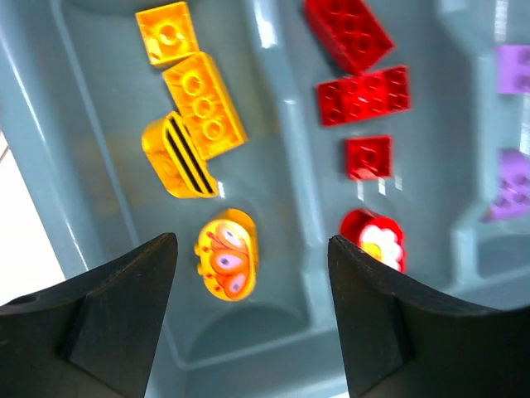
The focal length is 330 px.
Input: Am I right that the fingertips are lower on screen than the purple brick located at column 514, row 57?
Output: yes
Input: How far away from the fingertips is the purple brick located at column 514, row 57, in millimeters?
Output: 226 millimeters
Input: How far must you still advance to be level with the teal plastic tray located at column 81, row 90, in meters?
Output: 0.082 meters
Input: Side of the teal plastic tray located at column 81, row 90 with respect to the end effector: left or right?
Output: left
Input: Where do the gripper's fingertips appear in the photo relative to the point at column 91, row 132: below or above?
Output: below
